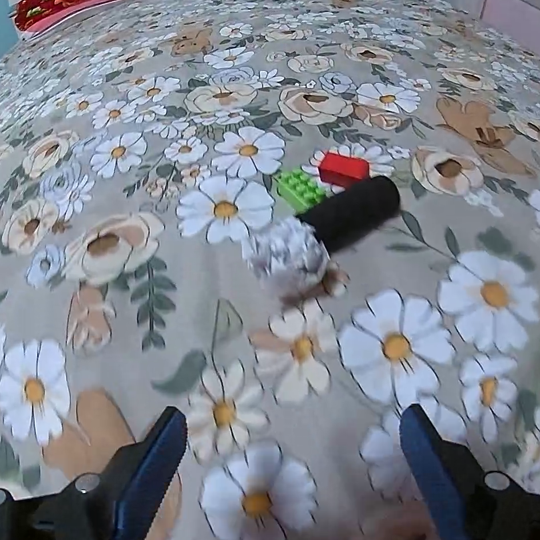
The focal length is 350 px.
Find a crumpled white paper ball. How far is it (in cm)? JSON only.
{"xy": [289, 255], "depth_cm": 20.4}
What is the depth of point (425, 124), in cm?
32.4
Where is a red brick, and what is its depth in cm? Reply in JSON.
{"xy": [343, 166], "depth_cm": 27.0}
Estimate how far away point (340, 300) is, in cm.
22.4
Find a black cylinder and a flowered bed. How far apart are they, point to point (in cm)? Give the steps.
Black cylinder: pixel (352, 210), depth ≈ 23.8 cm
Flowered bed: pixel (63, 262), depth ≈ 24.7 cm
Offset in the image plane ≈ 24.0 cm
Depth offset = 24.7 - 23.8 = 0.9 cm
Total distance = √(offset in the image plane² + depth offset²) = √(24.0² + 0.9²) = 24.0 cm
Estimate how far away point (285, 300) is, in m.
0.227
